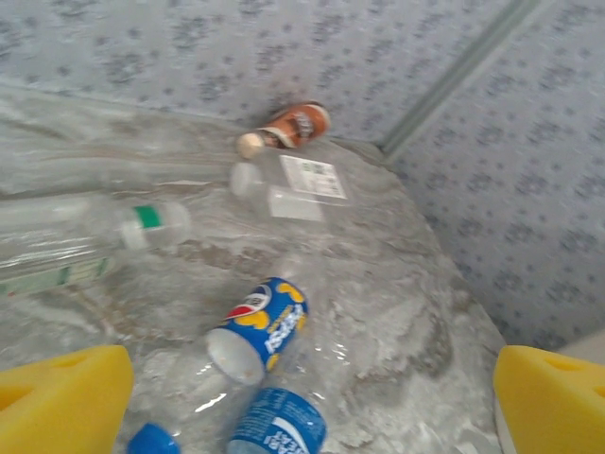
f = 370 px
**Give the coordinates of the white label relative to where the fingertips meet when the gripper is closed, in centimetres, camera axes x right, y down, z forward.**
(-2.3, -8.0, 34.4)

